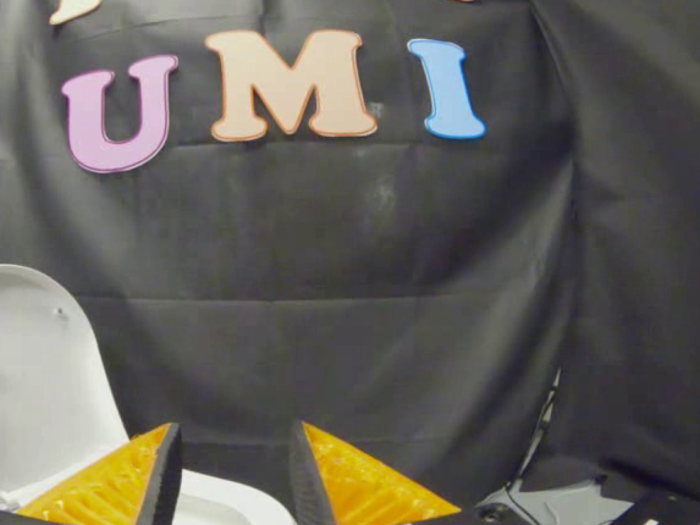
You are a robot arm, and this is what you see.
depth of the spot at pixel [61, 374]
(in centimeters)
51.6

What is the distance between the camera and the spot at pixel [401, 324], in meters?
0.844

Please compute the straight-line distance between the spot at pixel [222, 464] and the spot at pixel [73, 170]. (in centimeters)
85.7

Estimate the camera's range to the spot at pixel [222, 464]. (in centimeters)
77.6

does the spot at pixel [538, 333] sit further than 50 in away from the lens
No.

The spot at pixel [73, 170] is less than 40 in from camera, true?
Yes.

